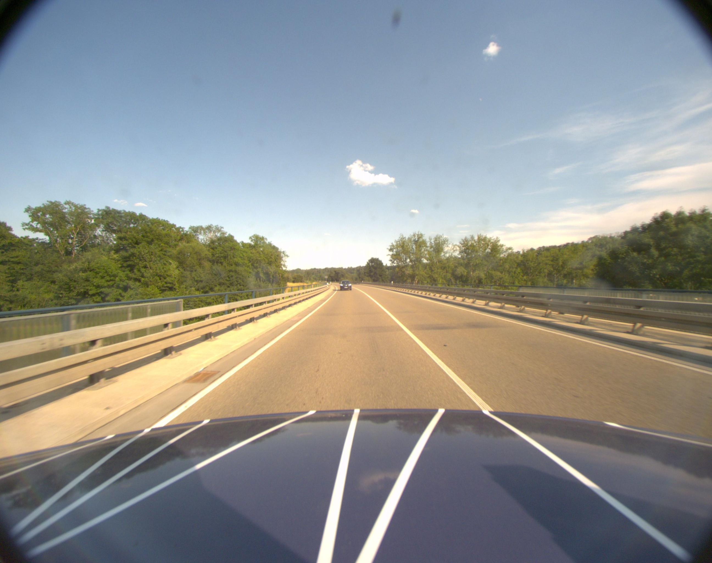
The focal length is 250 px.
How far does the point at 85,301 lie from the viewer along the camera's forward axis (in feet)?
138

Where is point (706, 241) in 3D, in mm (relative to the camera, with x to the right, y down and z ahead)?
(28050, -3455, 20090)

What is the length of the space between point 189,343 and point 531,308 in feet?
34.0

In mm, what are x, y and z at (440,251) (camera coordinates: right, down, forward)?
(25647, -10089, 77165)

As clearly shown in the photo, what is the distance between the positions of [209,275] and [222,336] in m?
51.0

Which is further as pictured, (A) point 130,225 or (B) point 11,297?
(A) point 130,225

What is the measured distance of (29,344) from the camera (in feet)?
11.4

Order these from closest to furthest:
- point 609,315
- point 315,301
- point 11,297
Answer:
point 609,315 < point 315,301 < point 11,297

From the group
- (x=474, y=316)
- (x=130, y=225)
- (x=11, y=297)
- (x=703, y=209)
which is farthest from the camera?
(x=130, y=225)

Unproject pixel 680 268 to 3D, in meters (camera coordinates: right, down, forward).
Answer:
(25.92, -1.23, 20.04)

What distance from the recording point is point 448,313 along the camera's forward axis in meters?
11.8

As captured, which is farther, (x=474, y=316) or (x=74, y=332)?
(x=474, y=316)

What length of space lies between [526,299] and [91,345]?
38.6 feet

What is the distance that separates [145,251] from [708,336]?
206ft

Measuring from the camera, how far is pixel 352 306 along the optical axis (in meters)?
16.2

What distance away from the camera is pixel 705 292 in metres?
18.3

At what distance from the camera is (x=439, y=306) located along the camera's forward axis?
14.6 m

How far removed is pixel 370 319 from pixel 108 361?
847 centimetres

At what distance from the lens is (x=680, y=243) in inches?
805

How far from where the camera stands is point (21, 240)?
60.3 metres

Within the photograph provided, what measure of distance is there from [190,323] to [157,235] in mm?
57089

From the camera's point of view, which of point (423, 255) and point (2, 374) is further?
point (423, 255)

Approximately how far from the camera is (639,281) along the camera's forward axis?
21.4 meters
